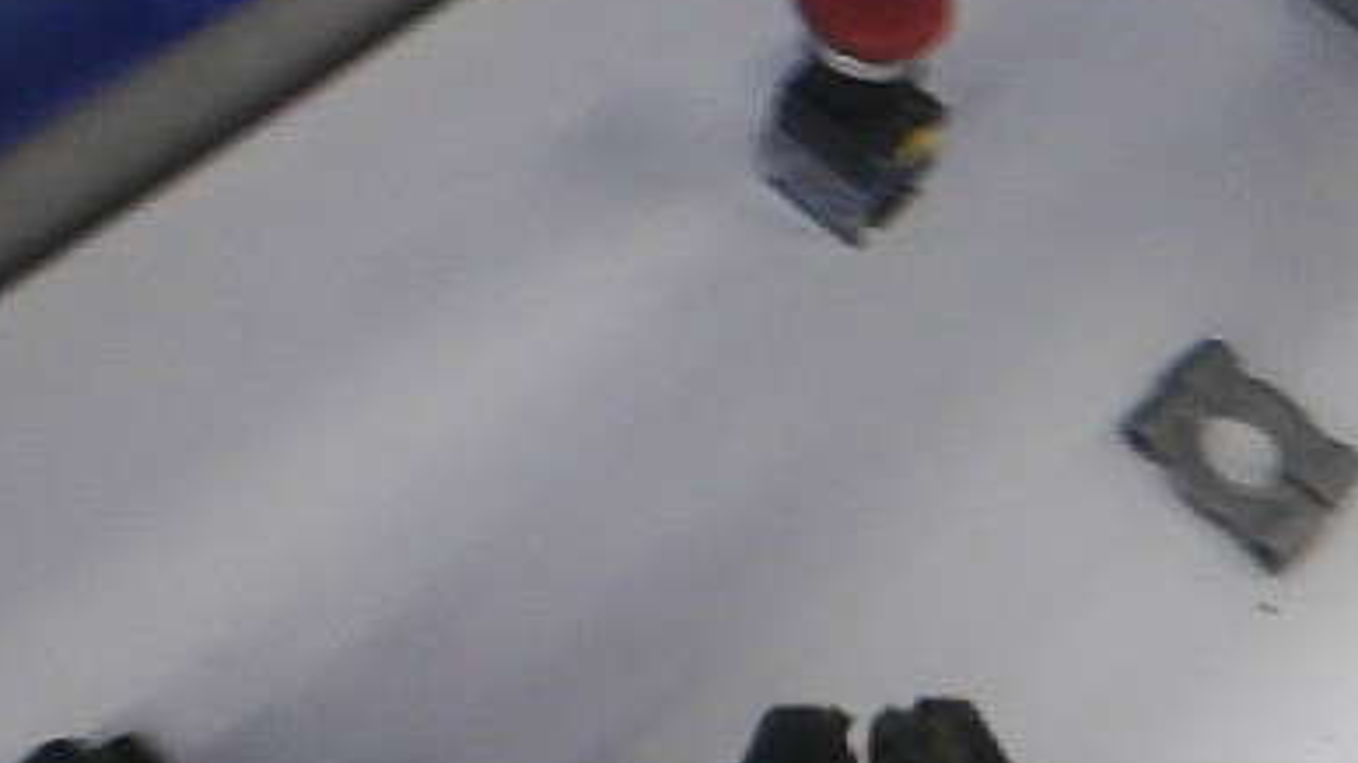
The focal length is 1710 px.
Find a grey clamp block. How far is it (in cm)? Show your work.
Location: (1272, 516)
Opposite edges: (1159, 385), (1324, 520)
Size in the image = √((1324 - 1159)² + (520 - 385)²) = 213 px
Actual size ≈ 5.3 cm
Distance from the camera = focal length · actual size / size in the image = 1710 · 5.3 / 213 = 42.5 cm
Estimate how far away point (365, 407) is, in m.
0.42
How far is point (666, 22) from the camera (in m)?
0.49
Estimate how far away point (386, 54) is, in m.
0.47
